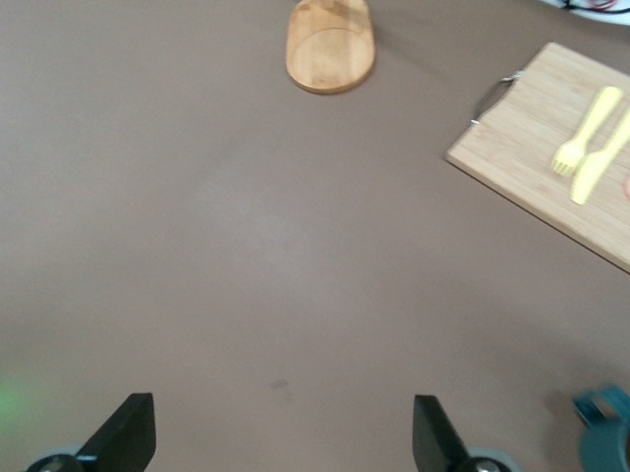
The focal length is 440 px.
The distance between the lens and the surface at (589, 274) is 19.8 inches.
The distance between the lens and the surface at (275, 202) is 23.7 inches.
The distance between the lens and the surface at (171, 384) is 20.3 inches.
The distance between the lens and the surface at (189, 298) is 22.1 inches.
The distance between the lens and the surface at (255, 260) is 22.4 inches.
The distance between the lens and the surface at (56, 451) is 19.8 inches.
